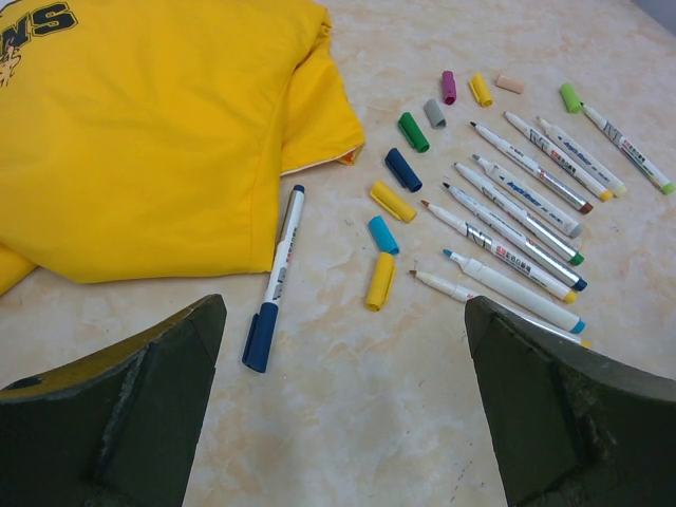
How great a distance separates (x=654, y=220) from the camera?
379 millimetres

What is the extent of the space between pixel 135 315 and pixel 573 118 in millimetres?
460

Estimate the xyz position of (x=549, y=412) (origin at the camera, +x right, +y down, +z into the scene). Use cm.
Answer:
(4.4, 3.4, 8.8)

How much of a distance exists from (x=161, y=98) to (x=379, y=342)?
215mm

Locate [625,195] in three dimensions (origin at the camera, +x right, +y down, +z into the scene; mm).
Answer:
(270, -56, 390)

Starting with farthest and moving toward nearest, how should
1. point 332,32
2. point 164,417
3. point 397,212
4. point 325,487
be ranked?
point 332,32, point 397,212, point 325,487, point 164,417

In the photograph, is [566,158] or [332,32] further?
[332,32]

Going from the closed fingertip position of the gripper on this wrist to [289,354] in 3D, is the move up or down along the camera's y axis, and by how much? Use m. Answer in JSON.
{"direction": "down", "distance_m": 0.041}

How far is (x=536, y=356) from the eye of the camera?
94 mm

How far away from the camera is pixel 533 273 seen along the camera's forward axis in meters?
0.31

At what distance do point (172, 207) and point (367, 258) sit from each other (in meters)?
0.13

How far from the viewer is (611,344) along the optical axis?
0.30m

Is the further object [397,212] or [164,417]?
[397,212]

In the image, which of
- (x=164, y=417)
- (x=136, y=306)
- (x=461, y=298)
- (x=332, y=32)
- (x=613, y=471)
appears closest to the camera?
(x=613, y=471)

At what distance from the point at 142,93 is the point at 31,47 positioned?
72 millimetres

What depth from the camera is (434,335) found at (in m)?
0.27

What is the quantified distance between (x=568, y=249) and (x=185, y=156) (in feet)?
0.96

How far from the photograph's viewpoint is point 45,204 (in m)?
0.22

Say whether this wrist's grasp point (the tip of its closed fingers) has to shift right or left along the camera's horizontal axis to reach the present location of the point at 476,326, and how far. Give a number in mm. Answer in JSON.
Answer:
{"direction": "right", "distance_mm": 43}

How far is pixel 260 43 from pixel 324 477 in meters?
0.31

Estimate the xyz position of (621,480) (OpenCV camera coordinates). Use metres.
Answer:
(0.046, 0.037, 0.068)

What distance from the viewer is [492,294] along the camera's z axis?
11.83 inches

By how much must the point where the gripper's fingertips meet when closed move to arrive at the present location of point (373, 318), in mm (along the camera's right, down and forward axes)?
(19, 23, 123)

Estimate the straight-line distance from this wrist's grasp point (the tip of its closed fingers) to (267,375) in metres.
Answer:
0.11

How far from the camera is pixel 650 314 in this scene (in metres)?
0.32

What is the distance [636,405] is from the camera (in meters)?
0.06

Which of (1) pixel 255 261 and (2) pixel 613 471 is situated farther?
(1) pixel 255 261
